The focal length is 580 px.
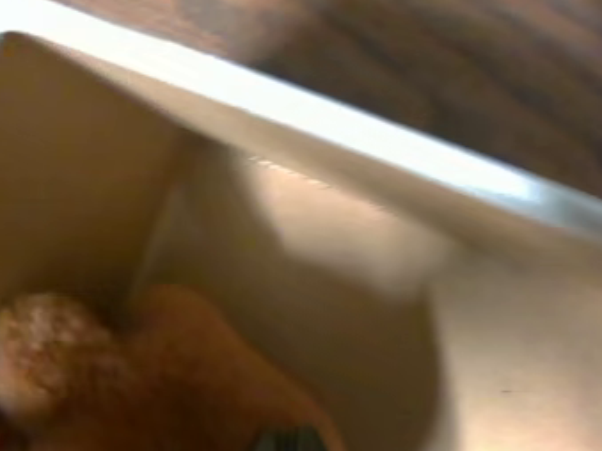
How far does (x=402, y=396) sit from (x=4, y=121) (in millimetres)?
120

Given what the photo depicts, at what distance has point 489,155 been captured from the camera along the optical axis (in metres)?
0.16

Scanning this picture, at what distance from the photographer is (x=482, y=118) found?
16.0 centimetres

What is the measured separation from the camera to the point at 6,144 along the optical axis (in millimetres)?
94

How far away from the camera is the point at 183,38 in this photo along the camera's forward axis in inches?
6.72

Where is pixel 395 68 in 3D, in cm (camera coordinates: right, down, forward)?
(2.6, -4.3, 16.3)

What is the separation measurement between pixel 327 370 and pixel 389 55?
0.09 metres

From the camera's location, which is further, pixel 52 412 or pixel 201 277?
pixel 201 277

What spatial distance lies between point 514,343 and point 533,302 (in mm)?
12

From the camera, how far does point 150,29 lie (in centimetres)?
17.2

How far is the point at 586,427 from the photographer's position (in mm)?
152

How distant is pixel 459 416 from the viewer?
15.6cm

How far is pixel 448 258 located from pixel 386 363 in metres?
0.03

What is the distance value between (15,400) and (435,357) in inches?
4.14

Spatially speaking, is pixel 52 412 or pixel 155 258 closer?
pixel 52 412

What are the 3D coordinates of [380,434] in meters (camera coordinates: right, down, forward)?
(0.022, 0.058, 0.159)

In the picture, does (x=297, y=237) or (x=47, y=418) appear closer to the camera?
(x=47, y=418)

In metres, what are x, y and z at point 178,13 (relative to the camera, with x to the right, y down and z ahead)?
(-0.036, -0.062, 0.171)

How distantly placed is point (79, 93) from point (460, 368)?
4.61 inches

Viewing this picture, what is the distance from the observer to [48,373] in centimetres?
10.8

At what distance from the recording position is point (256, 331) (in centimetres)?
16.4
